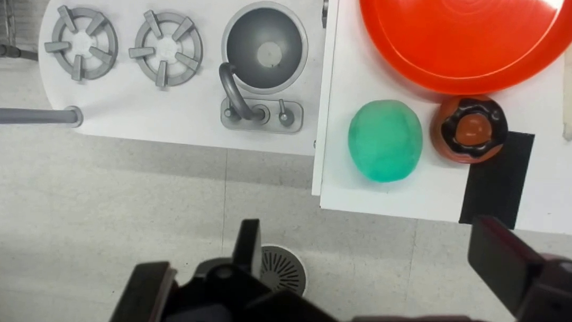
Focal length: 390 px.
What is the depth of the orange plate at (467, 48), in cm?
30.4
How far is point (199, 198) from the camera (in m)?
1.241
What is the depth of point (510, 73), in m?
0.324
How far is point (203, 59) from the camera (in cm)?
72.9
